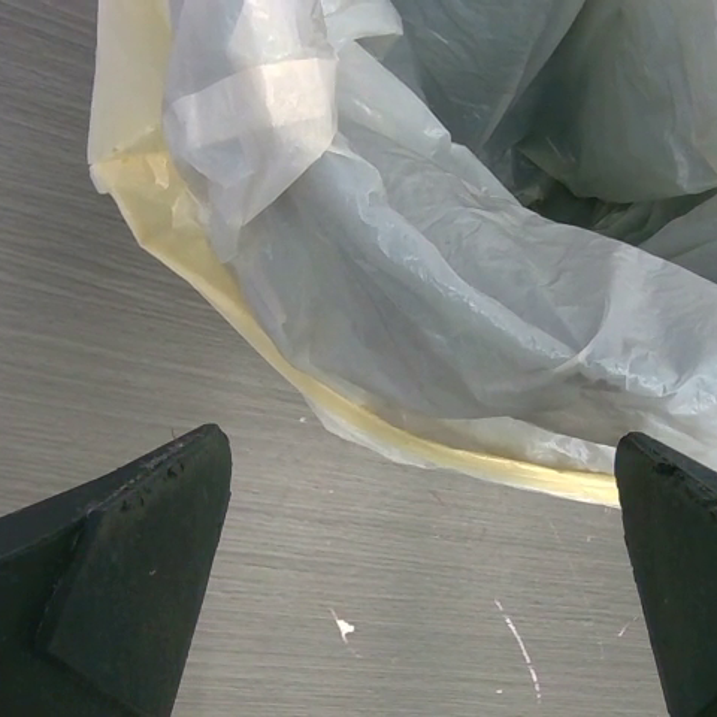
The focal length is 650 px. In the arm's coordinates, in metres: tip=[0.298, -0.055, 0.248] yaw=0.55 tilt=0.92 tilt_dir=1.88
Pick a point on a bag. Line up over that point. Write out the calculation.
Bag: pixel (486, 339)
Where the gripper would land: (381, 425)
Error right in the image ≈ 0.004 m
Error up in the image ≈ 0.022 m
Image right, in the arm's axes = (cos(yaw), sin(yaw)) = (cos(0.55), sin(0.55)) = (0.853, 0.523)
Image up, in the arm's axes = (-sin(yaw), cos(yaw)) = (-0.523, 0.853)
Move = error right * image right + error up * image up = 0.004 * (0.853, 0.523) + 0.022 * (-0.523, 0.853) = (-0.008, 0.021) m
New position = tip + move = (0.298, -0.055) + (-0.008, 0.021) = (0.290, -0.034) m
Length of the move = sqrt((-0.008)^2 + 0.021^2) = 0.022 m
Lined up before the move (within 0.02 m)? 0.022 >= 0.02, so no
